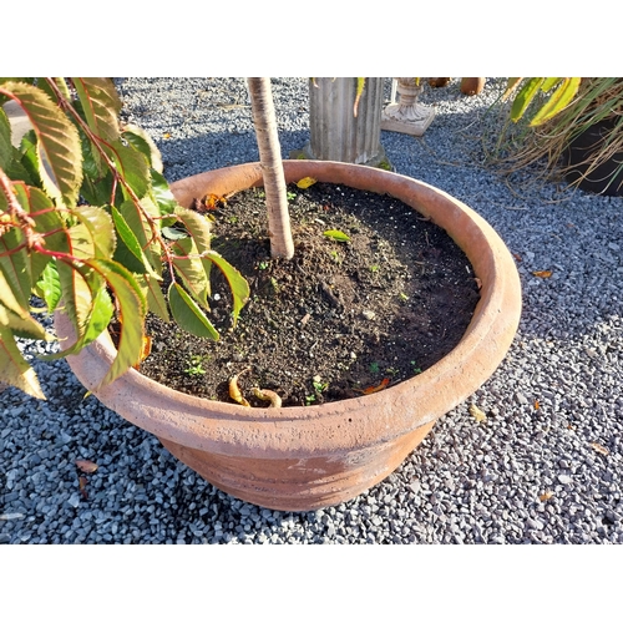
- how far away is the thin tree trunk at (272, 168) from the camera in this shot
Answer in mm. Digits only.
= 1624
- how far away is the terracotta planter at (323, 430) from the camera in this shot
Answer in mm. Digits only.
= 1402
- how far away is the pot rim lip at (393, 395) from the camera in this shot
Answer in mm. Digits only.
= 1431
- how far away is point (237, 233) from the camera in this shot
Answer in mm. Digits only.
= 1838
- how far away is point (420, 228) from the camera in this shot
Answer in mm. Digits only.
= 1891
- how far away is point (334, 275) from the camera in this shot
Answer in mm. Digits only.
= 1754
